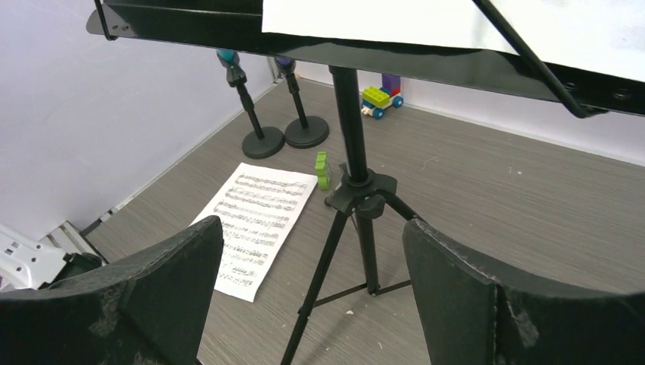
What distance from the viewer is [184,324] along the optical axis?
108mm

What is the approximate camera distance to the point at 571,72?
10.9 cm

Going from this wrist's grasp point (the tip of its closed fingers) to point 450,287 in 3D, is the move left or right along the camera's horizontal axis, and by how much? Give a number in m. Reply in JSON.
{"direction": "right", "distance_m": 0.043}

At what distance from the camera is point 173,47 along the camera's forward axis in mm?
801

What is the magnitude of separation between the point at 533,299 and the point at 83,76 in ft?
2.796

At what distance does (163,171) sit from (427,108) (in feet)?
2.253

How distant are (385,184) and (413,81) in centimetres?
55.3

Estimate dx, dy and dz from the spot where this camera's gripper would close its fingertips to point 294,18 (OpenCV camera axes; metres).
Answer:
(-0.008, -0.099, 0.008)

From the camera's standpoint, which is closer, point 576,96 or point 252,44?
point 576,96

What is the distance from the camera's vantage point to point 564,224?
0.537m

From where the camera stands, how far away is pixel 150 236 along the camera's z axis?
689 millimetres

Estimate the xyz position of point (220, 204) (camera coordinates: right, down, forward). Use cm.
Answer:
(-21.0, 4.0, 70.7)

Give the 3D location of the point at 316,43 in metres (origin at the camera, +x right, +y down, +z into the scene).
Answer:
(-0.001, -0.068, 0.156)

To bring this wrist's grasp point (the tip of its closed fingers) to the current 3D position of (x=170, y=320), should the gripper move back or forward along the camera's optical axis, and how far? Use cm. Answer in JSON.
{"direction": "back", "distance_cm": 5.1}

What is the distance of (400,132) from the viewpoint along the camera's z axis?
76.0cm

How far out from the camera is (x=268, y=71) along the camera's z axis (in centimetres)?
106.8

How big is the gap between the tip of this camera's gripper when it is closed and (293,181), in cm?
57.0

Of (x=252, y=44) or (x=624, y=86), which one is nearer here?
(x=624, y=86)

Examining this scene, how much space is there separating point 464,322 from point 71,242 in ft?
2.838

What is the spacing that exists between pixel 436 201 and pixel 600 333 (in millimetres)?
591

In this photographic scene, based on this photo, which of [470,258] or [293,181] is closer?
[470,258]

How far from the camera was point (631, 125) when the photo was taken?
57.8 cm

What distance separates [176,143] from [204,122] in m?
0.104

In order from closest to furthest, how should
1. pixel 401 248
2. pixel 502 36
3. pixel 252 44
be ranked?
pixel 502 36
pixel 252 44
pixel 401 248

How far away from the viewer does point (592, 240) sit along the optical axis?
1.674ft

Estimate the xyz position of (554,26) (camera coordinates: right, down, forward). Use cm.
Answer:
(7.7, -5.2, 10.6)

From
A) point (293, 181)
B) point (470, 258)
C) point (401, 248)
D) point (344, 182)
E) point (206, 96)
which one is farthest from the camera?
point (206, 96)
